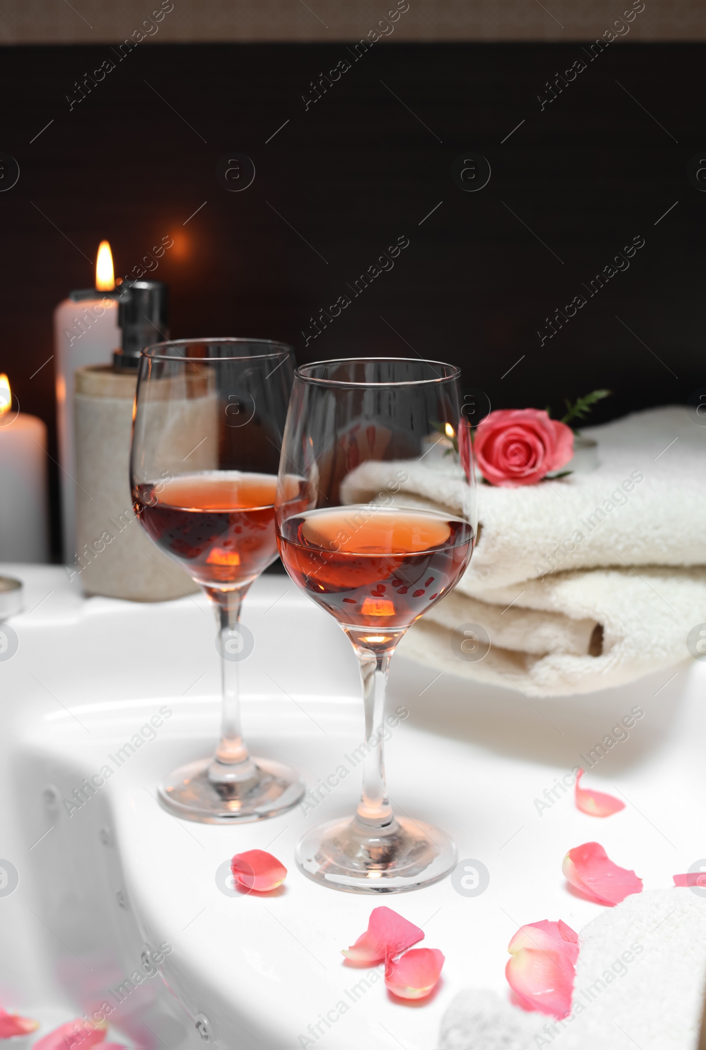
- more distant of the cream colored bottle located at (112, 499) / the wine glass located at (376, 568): cream colored bottle
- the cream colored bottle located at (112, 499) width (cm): 7.3
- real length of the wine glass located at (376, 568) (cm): 21.1
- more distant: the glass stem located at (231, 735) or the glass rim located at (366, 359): glass stem
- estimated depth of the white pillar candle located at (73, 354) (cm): 82.6
